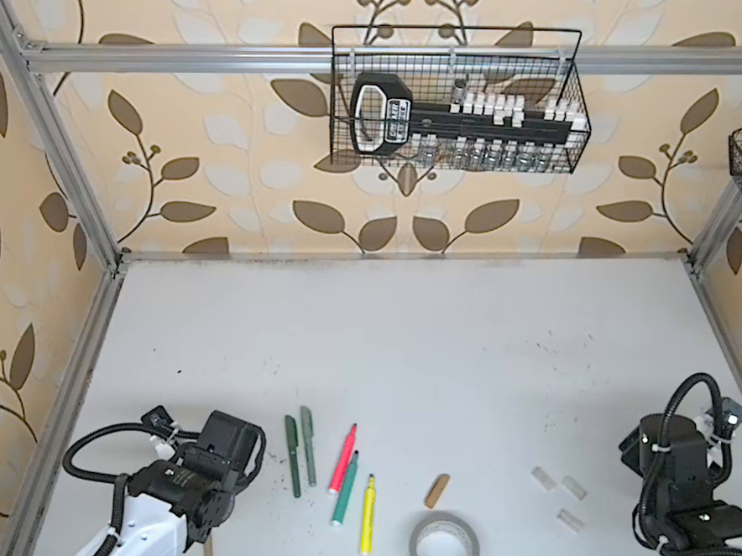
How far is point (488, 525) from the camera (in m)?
0.886
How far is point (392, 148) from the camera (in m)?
0.893
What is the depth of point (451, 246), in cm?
124.6
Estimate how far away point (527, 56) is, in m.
0.912
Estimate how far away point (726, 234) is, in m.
1.184
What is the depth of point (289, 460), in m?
0.950
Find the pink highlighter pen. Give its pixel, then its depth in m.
(337, 478), 0.924 m
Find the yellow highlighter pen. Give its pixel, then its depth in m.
(368, 517), 0.890 m
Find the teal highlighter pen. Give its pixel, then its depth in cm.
(352, 471), 93.8 cm
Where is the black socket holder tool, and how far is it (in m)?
(385, 119), 0.852 m
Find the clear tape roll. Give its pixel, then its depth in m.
(445, 551), 0.863 m
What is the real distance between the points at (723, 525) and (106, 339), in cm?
98.5
